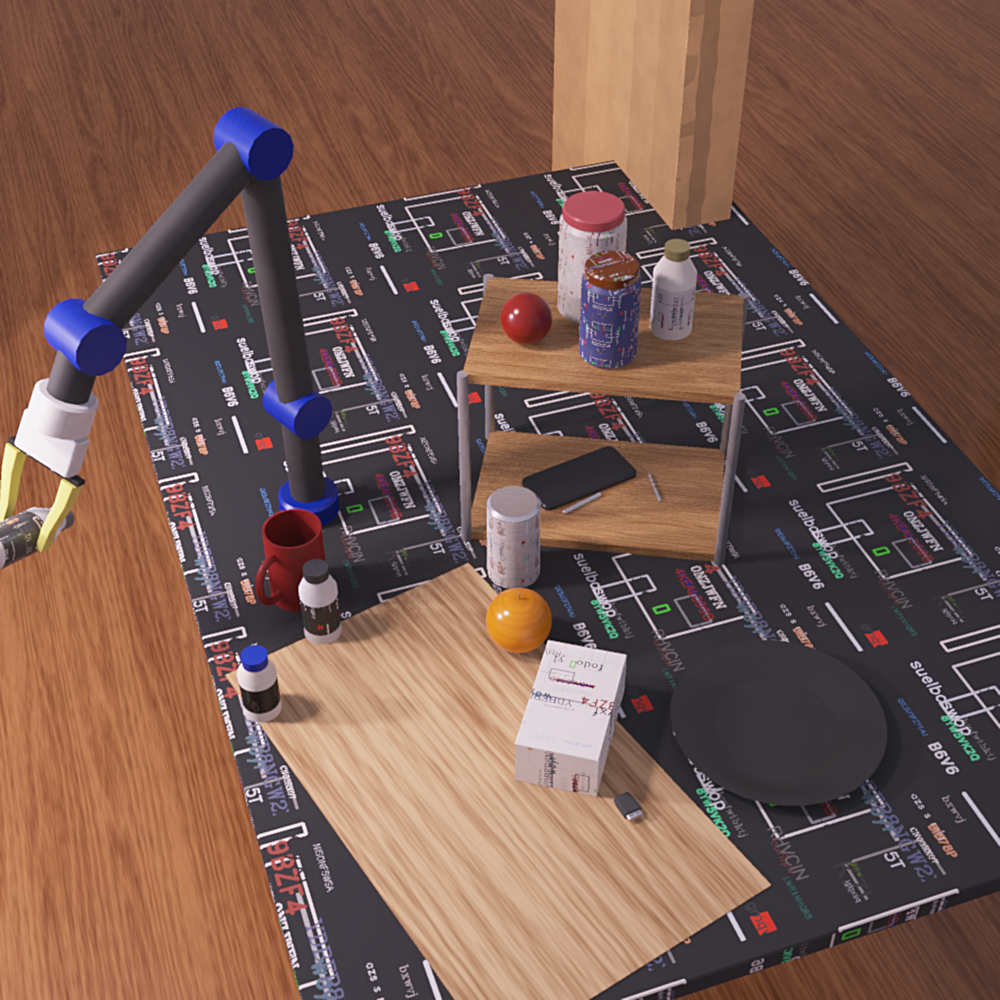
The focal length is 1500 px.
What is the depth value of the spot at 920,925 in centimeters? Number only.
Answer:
228
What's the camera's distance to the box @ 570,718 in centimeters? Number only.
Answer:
165
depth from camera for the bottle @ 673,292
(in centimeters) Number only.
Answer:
179
